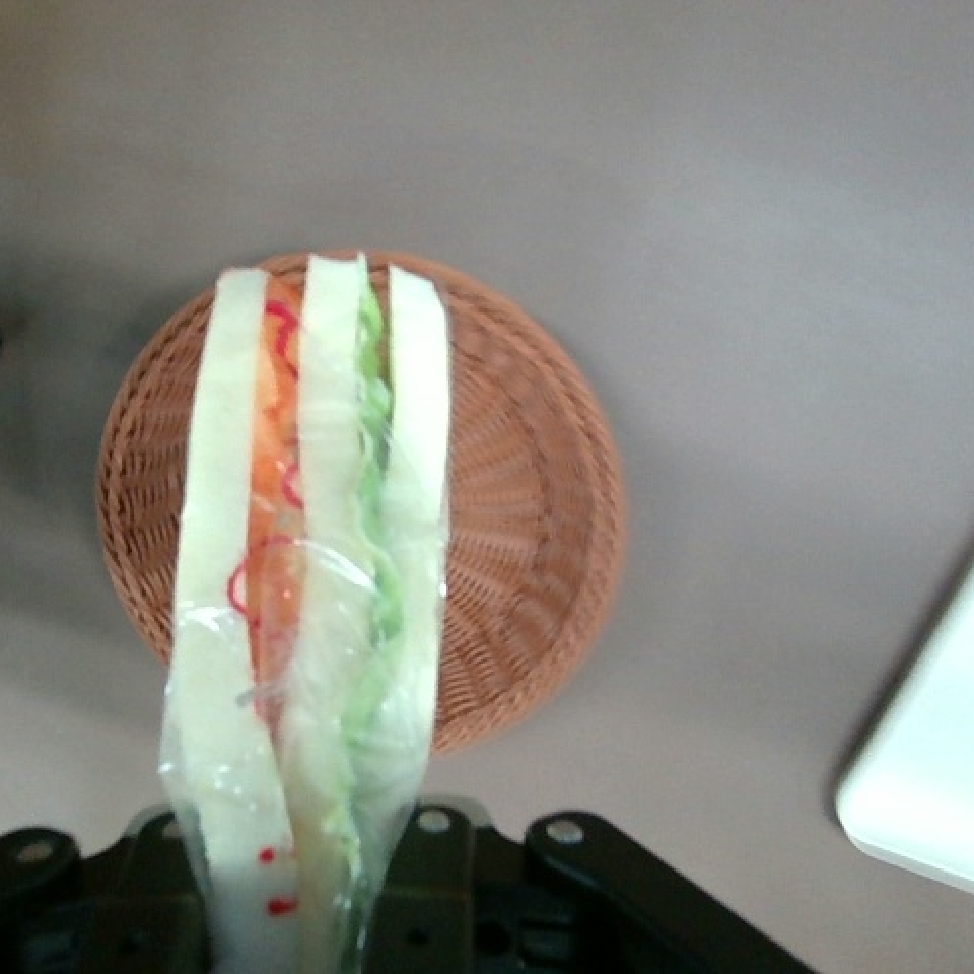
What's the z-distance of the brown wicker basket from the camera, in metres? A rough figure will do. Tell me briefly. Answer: The brown wicker basket lies at roughly 0.47 m from the camera.
